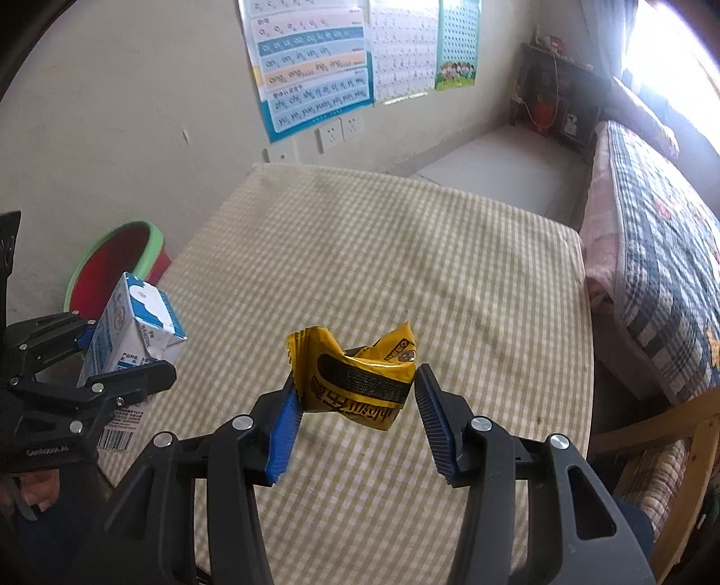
**Question:** Guess how far the spot at pixel 420,269 is from the lens.
**Answer:** 11.3 inches

**Question:** I need the actual distance from the spot at pixel 490,169 to the spot at pixel 420,269, not the on-screen one.
**Answer:** 49.0 inches

**Question:** The spot at pixel 233,188 from the spot at pixel 521,131, distance?
**Answer:** 79.8 inches

**Question:** Can you tell how far the spot at pixel 521,131 is from the camera?
**Answer:** 59.1 inches

**Question:** How far into the scene is the spot at pixel 490,169, counting from the camera?
**Answer:** 46.2 inches

